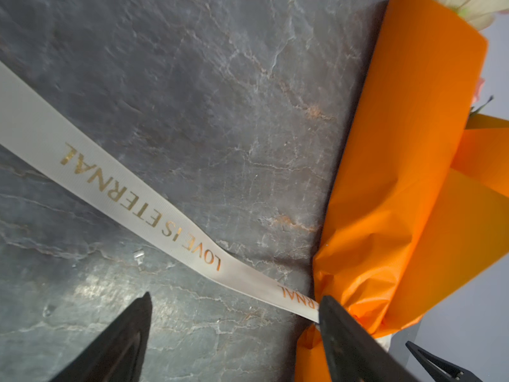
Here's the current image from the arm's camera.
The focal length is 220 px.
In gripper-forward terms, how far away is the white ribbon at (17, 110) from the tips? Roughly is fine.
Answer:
About 4cm along the axis.
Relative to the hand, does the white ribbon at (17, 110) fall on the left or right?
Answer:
Hmm, left.
